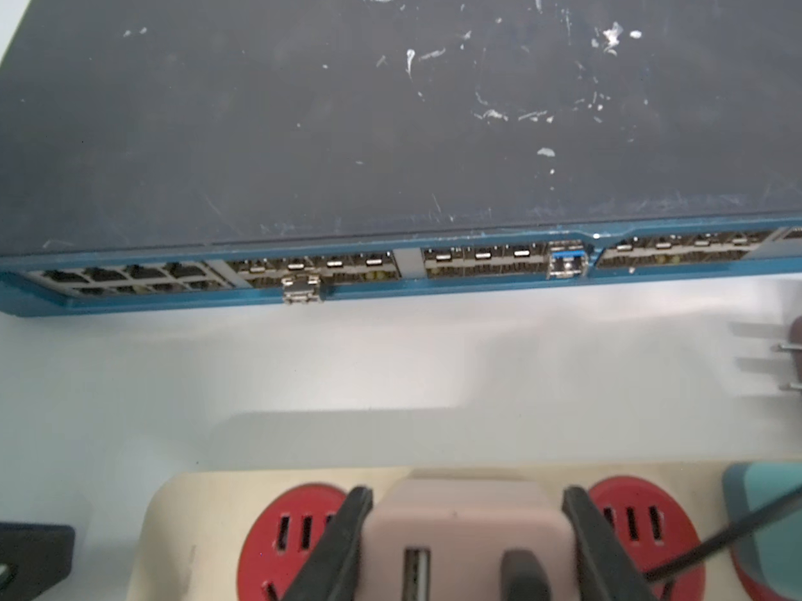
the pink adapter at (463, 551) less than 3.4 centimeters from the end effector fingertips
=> yes
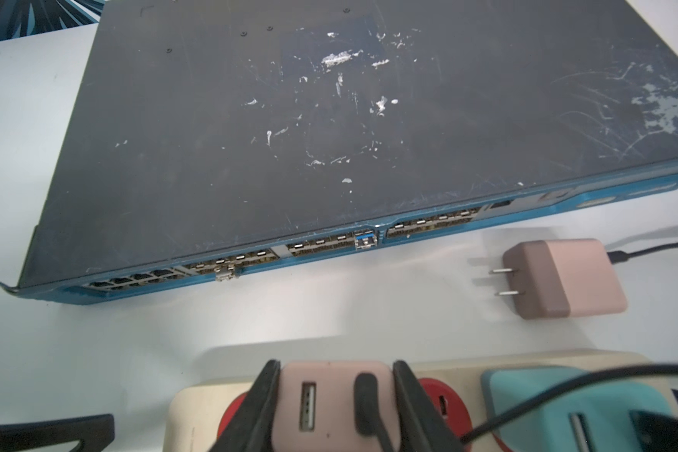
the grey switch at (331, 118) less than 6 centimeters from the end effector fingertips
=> no
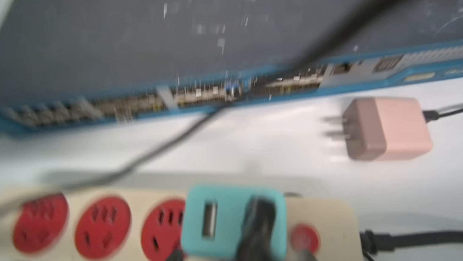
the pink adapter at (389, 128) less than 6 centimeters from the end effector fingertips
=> no
